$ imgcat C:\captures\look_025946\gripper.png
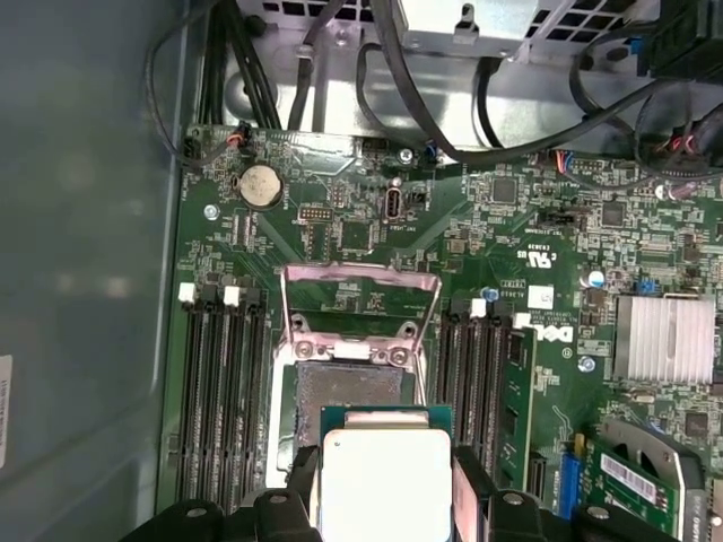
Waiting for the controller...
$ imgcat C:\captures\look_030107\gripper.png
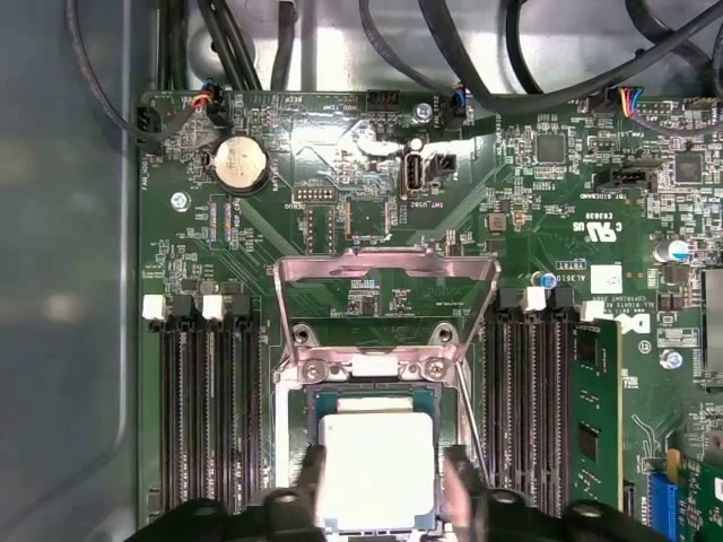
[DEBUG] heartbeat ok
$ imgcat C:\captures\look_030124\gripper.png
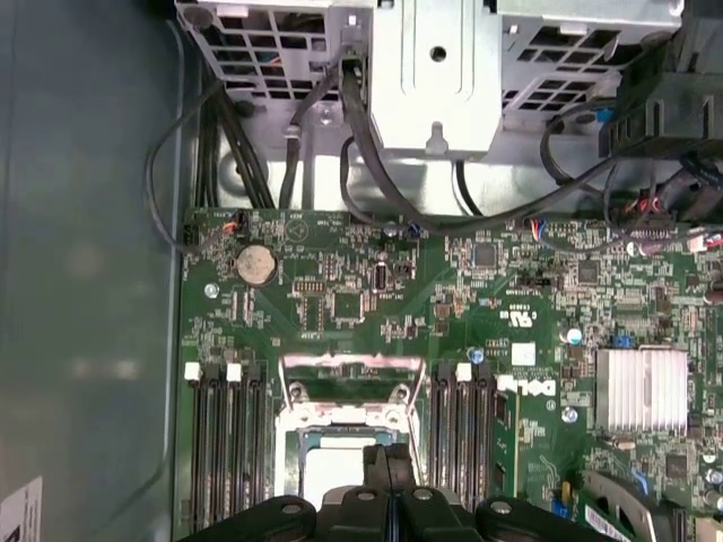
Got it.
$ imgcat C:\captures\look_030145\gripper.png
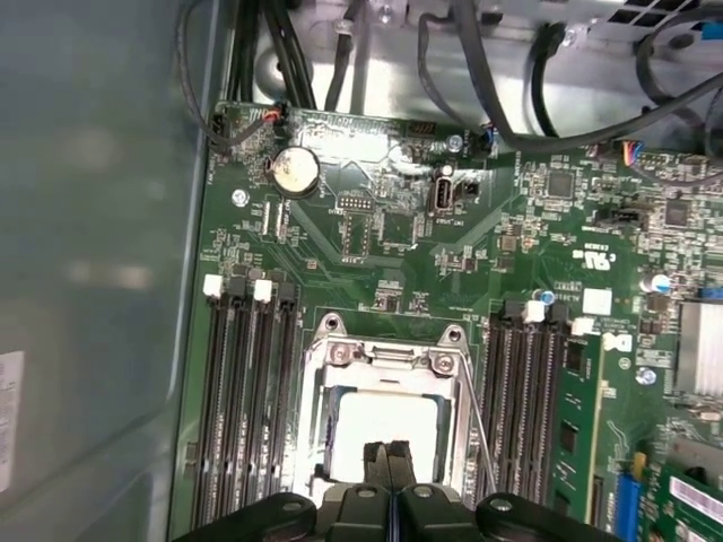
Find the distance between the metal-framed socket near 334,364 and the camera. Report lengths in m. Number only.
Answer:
0.197
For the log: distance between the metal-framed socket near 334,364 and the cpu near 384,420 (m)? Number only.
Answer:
0.033
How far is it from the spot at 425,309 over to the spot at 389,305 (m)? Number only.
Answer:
0.017
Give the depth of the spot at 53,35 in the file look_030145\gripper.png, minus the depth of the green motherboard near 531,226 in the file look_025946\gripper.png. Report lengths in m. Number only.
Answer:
-0.133
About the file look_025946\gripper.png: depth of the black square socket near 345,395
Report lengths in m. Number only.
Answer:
0.218
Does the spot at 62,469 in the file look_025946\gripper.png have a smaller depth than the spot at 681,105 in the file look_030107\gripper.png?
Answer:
yes
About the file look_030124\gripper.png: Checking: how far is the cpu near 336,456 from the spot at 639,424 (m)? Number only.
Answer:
0.162
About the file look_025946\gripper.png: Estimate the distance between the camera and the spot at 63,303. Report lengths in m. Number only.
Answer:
0.140
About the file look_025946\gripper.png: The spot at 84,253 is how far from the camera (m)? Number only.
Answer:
0.150
